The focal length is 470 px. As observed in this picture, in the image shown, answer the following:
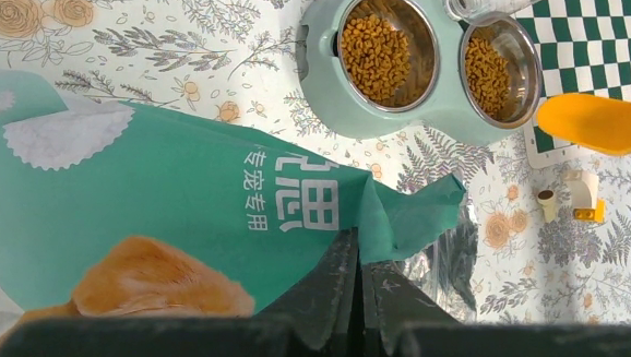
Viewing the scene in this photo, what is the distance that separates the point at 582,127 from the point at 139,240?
0.48 m

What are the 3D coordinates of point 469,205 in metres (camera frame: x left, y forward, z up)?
(-0.189, 0.557, -0.033)

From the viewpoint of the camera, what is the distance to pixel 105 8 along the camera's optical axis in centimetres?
40.4

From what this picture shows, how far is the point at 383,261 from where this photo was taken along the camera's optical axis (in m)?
0.12

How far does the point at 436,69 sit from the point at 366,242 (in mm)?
394

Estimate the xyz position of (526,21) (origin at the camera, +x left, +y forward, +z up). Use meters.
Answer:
(-0.289, 0.614, 0.216)

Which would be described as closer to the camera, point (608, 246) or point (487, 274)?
point (487, 274)

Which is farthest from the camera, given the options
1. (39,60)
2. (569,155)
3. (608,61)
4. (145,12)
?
(608,61)

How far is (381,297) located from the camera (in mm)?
89

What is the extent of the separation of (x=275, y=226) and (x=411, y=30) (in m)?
0.38

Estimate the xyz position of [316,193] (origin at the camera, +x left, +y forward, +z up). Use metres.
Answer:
(-0.001, 0.166, -0.005)

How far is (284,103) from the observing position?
0.47m

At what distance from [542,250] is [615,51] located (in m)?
0.35

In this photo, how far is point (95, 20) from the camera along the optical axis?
40.0cm

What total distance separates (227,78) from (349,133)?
0.13 meters

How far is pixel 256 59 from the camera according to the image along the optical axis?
0.46m

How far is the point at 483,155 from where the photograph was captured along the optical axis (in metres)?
0.57

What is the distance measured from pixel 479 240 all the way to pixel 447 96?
194 millimetres

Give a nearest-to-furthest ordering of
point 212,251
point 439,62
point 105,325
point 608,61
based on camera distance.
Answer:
point 105,325 → point 212,251 → point 439,62 → point 608,61

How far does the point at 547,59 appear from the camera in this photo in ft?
2.06

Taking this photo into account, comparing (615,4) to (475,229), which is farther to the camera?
(615,4)

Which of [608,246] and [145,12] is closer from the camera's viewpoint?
[145,12]

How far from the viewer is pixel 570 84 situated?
647mm
